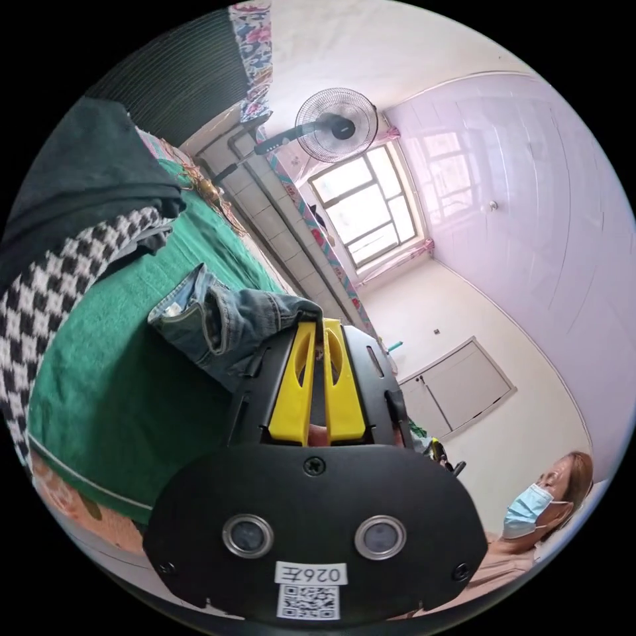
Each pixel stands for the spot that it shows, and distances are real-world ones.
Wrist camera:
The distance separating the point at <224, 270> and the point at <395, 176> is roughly 3.98m.
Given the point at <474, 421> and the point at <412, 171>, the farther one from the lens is the point at <412, 171>.
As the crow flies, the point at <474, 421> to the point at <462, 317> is 1.77m.
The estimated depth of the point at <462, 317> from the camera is 2.75m.
